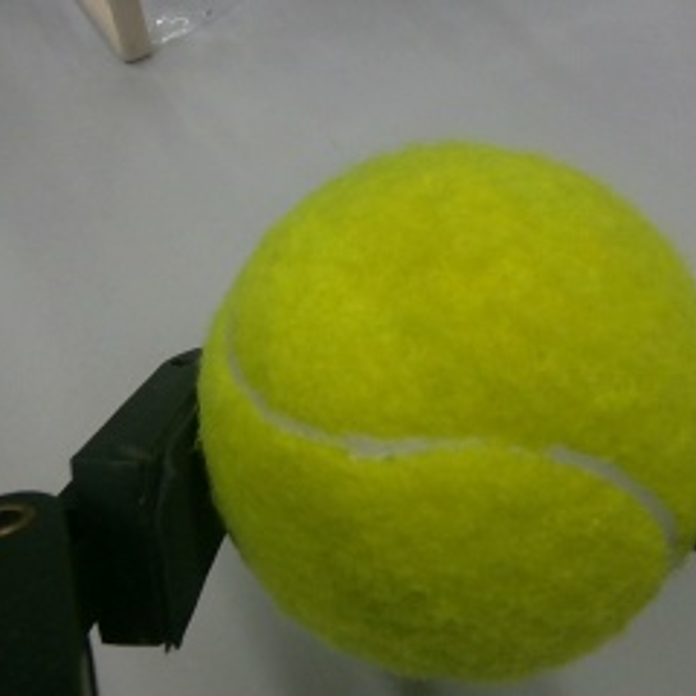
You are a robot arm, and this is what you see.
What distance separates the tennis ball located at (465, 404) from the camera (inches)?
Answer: About 2.2 inches.
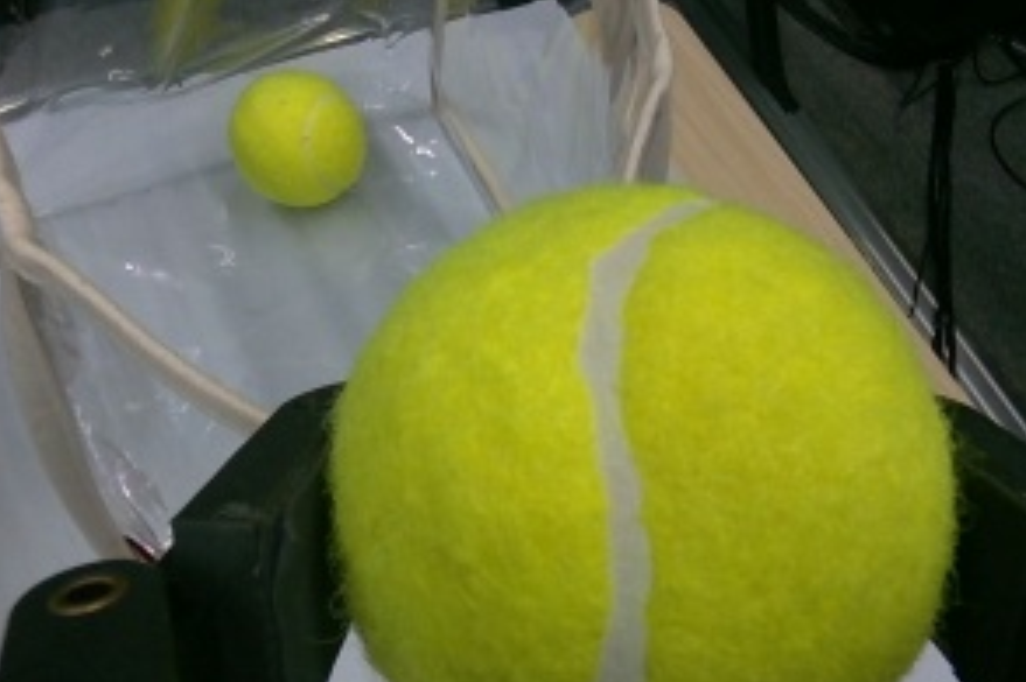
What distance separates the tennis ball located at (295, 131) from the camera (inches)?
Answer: About 14.2 inches.
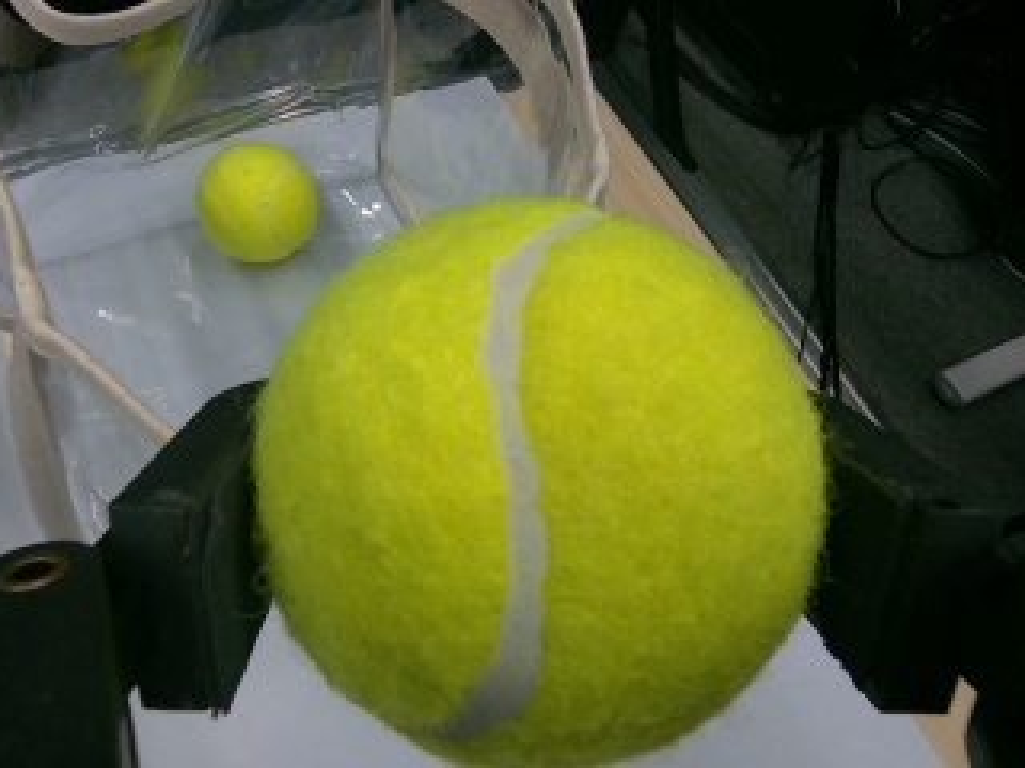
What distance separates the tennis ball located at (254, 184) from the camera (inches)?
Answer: About 14.5 inches.
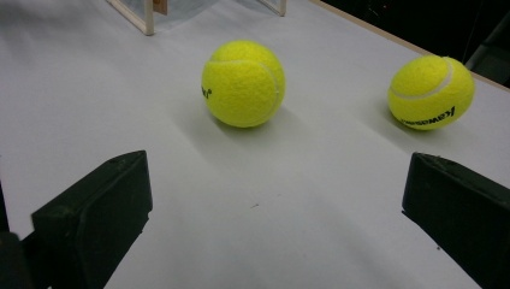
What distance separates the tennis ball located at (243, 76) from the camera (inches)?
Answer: About 7.0 inches.
